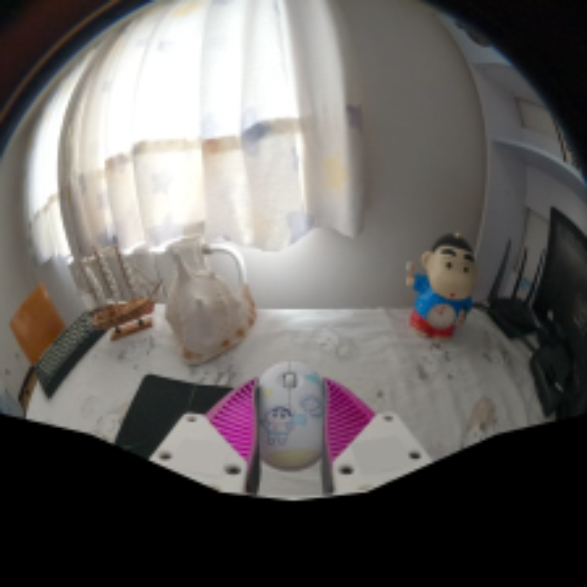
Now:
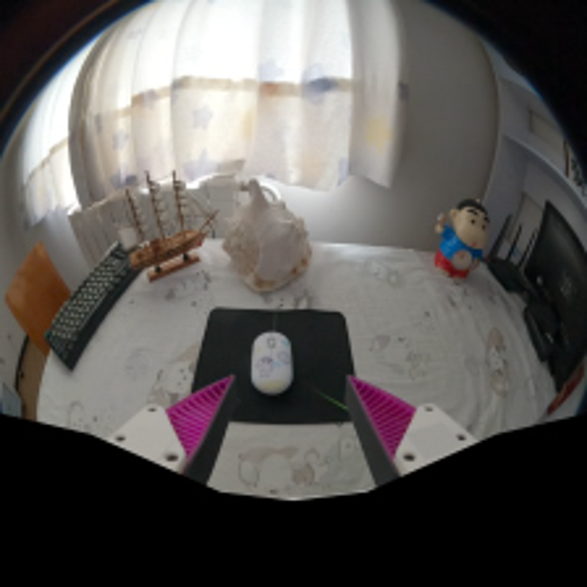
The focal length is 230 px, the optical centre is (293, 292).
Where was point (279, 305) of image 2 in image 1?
[201, 378]
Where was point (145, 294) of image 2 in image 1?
[105, 351]
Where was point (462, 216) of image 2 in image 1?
[436, 260]
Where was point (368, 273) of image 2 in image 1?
[312, 345]
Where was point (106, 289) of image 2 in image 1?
[77, 341]
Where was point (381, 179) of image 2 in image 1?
[345, 228]
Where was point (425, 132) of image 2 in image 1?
[397, 161]
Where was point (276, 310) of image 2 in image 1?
[196, 383]
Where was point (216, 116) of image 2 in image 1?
[175, 179]
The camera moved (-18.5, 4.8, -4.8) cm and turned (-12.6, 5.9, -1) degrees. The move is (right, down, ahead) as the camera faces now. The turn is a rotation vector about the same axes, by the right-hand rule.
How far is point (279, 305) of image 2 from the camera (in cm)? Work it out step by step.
Match in image 1: (201, 378)
Lens distortion: too large to triangulate
Depth by eye ≈ 43.0 cm
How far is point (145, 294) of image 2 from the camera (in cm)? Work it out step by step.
Match in image 1: (105, 351)
Lens distortion: too large to triangulate
Depth by eye ≈ 41.8 cm
